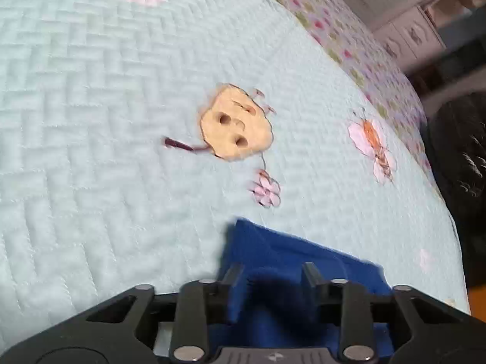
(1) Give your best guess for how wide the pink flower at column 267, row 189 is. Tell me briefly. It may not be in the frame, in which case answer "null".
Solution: 30 mm, roughly.
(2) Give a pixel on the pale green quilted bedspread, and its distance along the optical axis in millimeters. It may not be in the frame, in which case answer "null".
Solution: column 78, row 96, 150 mm
